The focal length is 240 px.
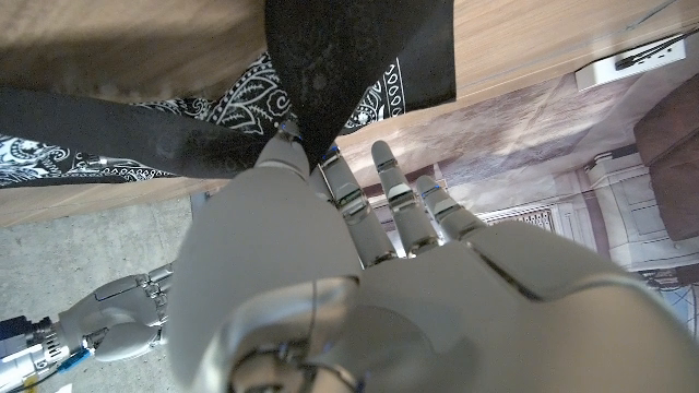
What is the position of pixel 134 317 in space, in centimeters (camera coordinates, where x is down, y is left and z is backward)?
(15.2, 30.3, -35.1)

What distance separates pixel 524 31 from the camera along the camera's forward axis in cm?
26.4

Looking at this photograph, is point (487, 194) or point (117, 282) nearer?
point (117, 282)

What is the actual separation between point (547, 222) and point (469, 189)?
194mm

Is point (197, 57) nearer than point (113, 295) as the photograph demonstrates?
Yes

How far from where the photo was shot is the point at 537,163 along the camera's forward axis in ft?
2.011

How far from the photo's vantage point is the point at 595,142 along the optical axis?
0.579 meters

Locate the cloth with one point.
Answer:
[327,66]

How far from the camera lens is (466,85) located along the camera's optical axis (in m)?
0.432

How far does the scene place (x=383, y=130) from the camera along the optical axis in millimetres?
672

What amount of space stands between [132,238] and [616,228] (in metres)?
1.372

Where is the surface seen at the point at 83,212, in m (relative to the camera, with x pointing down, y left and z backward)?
(0.024, 0.708, -0.659)

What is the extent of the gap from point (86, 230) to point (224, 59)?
87.8cm

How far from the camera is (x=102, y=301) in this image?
0.344 metres

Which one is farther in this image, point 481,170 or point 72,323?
point 481,170

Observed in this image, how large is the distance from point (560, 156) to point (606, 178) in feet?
0.338

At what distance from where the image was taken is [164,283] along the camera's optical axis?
0.394 meters

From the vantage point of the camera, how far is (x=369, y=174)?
78.4 cm
